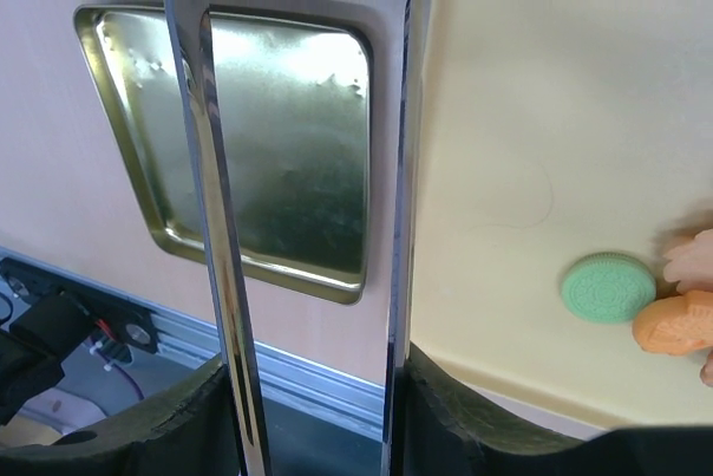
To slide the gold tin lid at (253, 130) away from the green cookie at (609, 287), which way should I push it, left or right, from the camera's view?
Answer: left
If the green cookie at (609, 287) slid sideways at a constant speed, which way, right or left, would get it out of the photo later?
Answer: left
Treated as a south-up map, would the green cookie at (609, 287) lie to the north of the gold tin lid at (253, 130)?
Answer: yes
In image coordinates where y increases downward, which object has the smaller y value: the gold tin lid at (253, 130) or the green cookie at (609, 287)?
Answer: the gold tin lid
